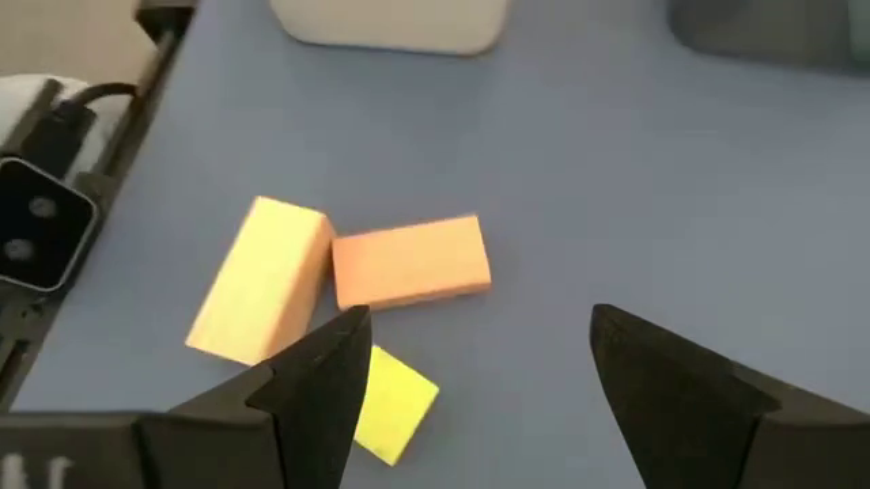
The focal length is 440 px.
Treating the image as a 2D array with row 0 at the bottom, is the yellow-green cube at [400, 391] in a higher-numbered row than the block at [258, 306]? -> no
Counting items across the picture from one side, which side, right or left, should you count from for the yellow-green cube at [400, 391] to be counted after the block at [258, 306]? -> left
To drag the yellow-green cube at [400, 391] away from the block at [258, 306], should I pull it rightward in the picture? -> yes
